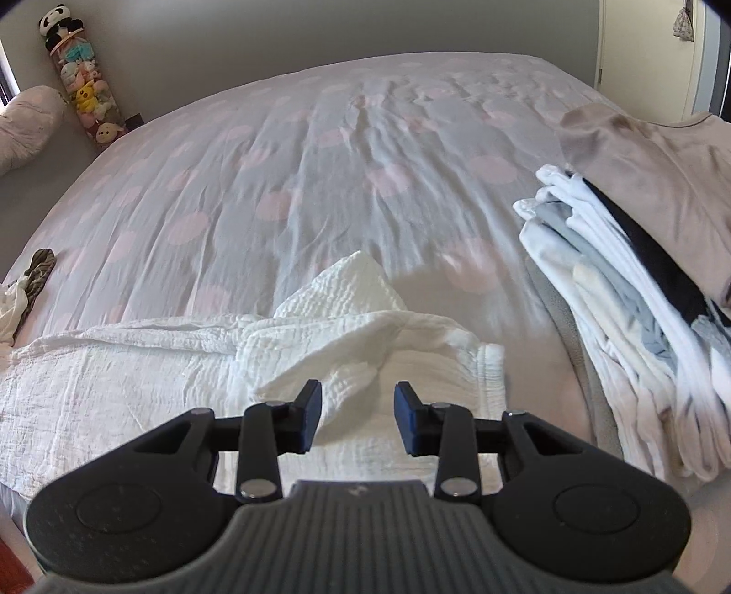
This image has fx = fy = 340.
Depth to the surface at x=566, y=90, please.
61.7 cm
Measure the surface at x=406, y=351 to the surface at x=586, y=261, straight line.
15.7 cm
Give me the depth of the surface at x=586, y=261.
21.8 cm
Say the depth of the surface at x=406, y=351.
24.2 cm
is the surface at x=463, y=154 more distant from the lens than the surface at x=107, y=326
yes
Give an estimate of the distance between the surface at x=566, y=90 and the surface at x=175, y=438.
97.6 cm
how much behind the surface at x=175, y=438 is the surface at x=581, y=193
12.5 cm
